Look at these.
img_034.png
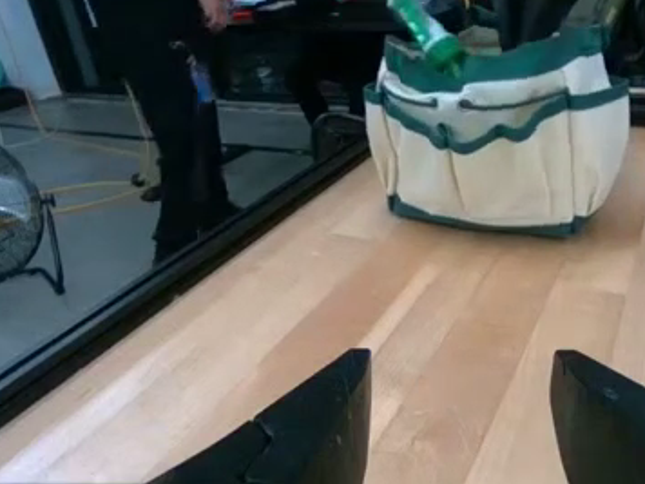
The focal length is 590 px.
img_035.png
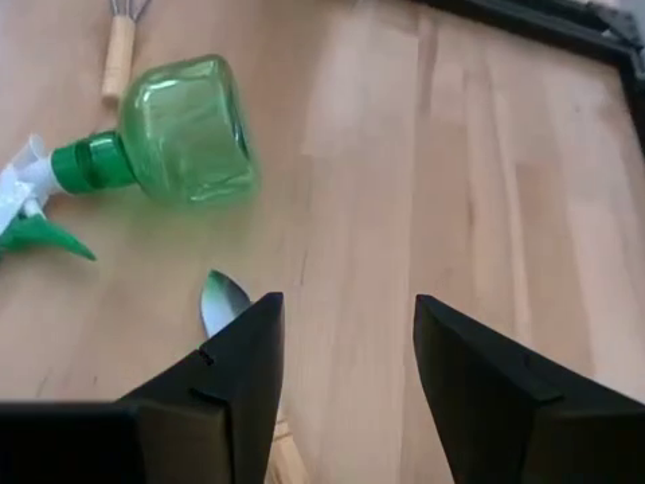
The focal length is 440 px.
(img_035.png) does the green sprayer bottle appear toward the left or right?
left
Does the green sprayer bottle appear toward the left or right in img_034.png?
right
